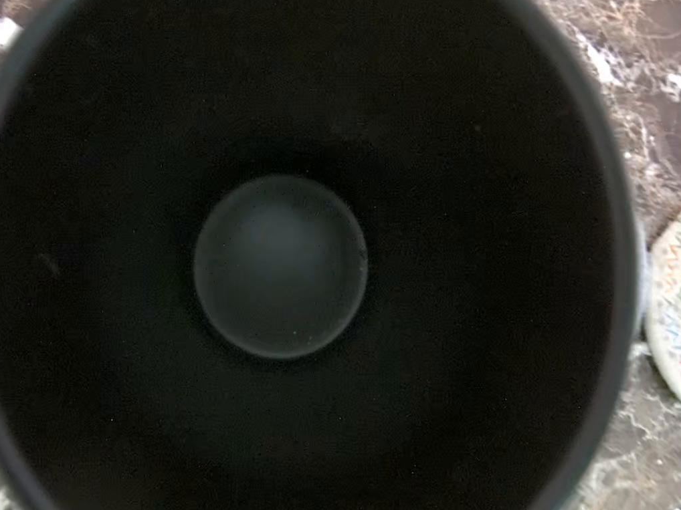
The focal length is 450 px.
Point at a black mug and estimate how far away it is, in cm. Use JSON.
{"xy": [293, 252], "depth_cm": 14.7}
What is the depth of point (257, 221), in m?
0.147
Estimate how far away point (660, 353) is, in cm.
19.6
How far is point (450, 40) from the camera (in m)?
0.073
